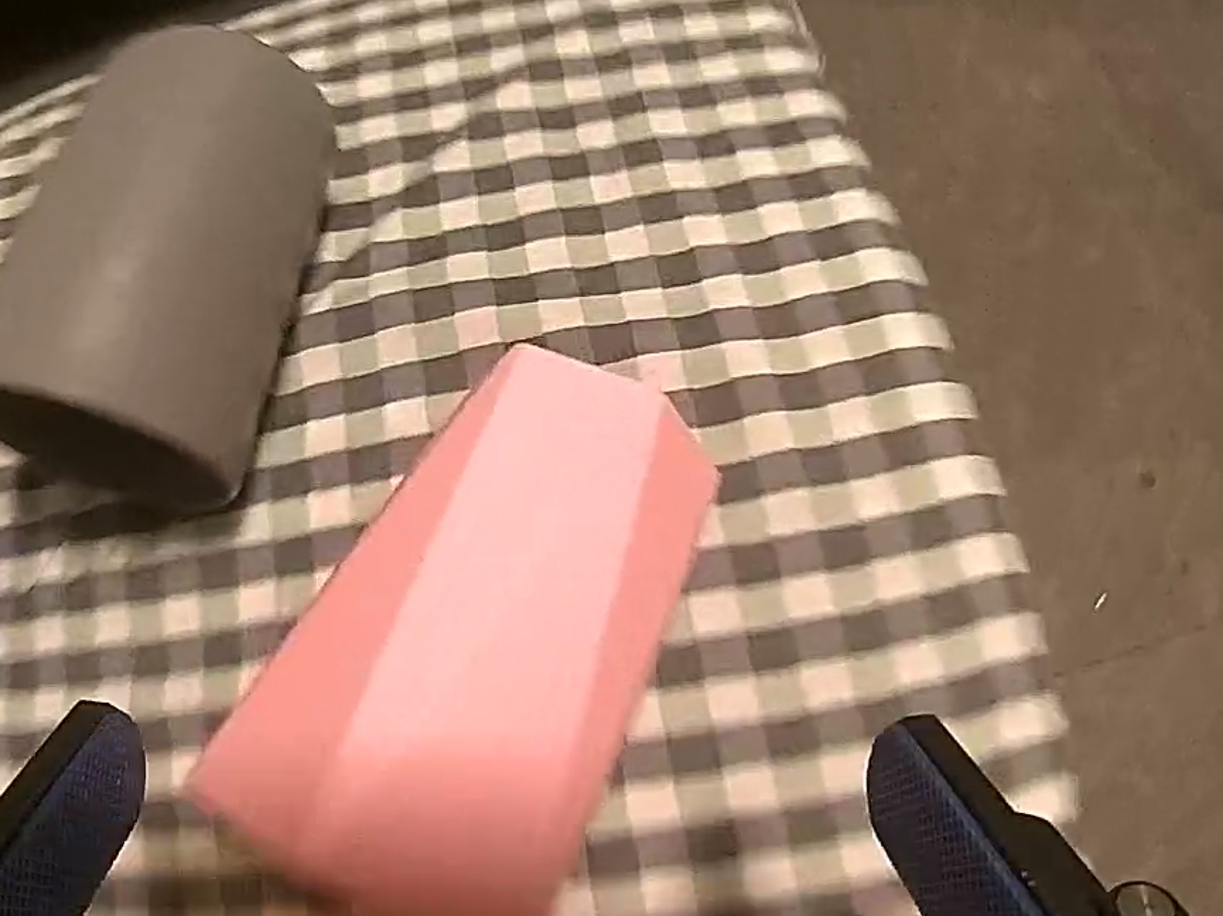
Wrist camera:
The true width of the pink faceted cup is 5.2 cm.
From where the picture was taken, the pink faceted cup is about 12.2 cm away.
